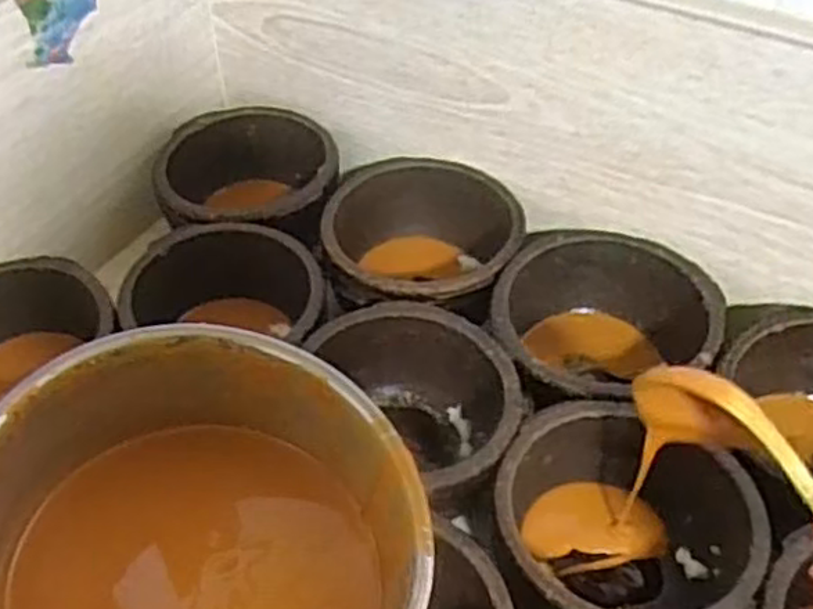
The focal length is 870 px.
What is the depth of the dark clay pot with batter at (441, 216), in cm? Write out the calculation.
Endpoints: (319, 236), (525, 236)
True size ≈ 15.6 cm
Size in pixels = 525 - 319 = 206 px
Depth = focal length × true size / size in pixels = 870 × 15.6 / 206 = 65.9 cm
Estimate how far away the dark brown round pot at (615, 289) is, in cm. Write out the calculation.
Endpoints: (488, 317), (725, 316)
True size ≈ 16.4 cm
Size in pixels = √((725 - 488)² + (317 - 316)²) = 237 px
Depth = focal length × true size / size in pixels = 870 × 16.4 / 237 = 60.2 cm
